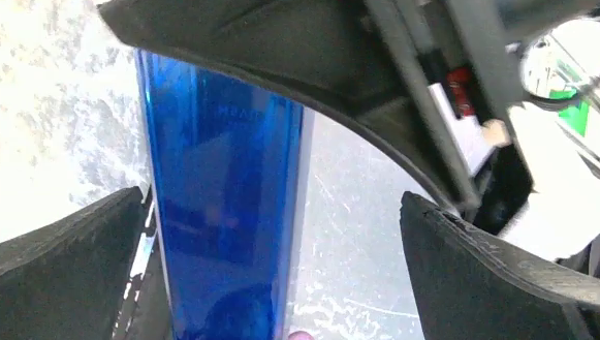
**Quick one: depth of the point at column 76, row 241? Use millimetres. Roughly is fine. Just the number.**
102

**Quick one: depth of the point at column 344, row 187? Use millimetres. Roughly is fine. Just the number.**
449

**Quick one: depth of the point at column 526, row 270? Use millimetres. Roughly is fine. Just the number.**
85

